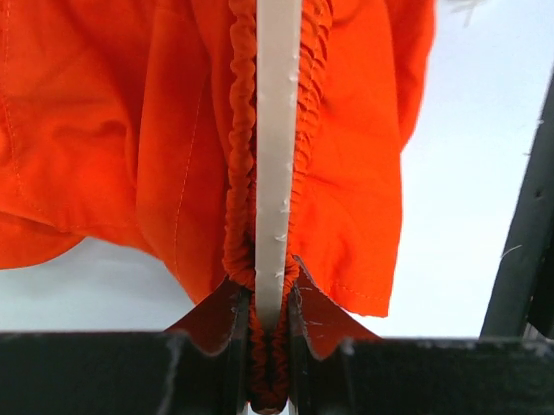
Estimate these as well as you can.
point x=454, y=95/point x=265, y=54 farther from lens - Point x=454, y=95
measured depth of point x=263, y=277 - 9.8 centimeters
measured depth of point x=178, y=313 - 24.2 centimeters
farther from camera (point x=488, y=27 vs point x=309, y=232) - Point x=488, y=27
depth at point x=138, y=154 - 17.8 centimeters
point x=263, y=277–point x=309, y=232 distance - 7.4 centimeters
